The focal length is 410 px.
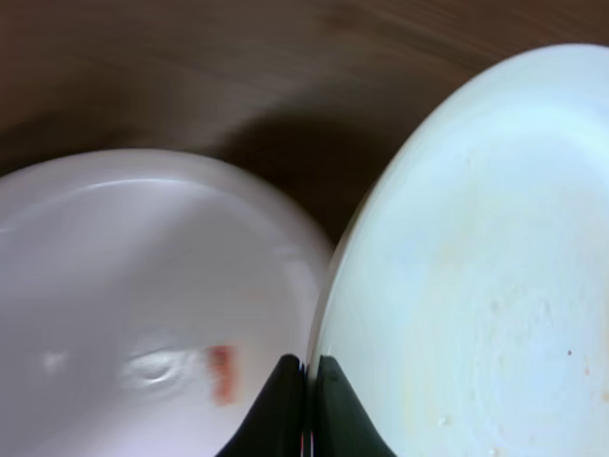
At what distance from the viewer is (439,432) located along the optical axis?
0.104 metres

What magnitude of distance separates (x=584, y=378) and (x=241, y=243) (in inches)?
5.80

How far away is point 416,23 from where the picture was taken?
0.227m

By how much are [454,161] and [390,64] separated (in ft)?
0.496

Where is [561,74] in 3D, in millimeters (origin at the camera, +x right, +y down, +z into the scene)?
(61, -37, 97)

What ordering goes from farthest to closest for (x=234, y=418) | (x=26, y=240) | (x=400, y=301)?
(x=234, y=418)
(x=26, y=240)
(x=400, y=301)

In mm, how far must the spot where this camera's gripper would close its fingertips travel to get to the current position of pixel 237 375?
130

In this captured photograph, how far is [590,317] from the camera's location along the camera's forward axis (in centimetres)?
11.3

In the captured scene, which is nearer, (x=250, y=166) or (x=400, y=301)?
(x=400, y=301)

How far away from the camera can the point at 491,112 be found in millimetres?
94

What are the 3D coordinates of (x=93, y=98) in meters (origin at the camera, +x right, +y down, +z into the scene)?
(-0.094, -0.058, 0.183)

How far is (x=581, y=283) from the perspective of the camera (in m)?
0.111

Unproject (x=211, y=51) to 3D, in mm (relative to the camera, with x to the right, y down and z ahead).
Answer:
(-44, -84, 196)

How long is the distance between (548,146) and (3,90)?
0.666 ft

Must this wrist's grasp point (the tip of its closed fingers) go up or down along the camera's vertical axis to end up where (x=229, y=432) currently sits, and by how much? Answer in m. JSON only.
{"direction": "down", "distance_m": 0.075}

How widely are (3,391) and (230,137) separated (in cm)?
15.2

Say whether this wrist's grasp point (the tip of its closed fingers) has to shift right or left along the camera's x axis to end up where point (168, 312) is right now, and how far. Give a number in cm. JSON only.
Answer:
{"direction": "left", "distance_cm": 6.5}

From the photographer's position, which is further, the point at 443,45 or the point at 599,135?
the point at 443,45

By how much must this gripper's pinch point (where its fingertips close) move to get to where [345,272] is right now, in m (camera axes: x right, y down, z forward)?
(0.009, -0.024, -0.003)

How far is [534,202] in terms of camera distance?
0.339 ft

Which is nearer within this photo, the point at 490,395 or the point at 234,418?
the point at 490,395

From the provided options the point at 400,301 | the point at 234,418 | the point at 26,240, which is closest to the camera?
the point at 400,301

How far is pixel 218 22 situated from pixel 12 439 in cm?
21.2

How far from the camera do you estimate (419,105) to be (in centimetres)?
23.5

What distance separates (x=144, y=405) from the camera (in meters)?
0.202

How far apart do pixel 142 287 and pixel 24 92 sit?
0.097m

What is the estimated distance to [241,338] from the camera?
210mm
